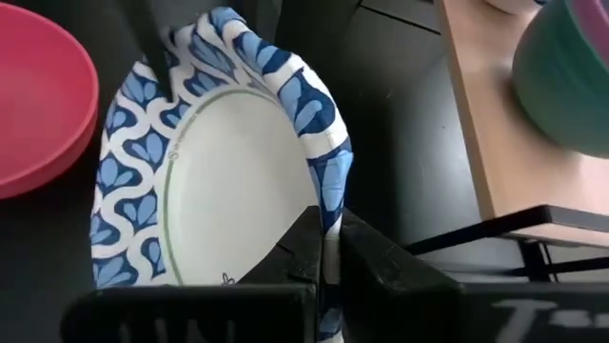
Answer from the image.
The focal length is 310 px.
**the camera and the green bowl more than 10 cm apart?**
yes

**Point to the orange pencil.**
I can't tell, because I don't see any orange pencil.

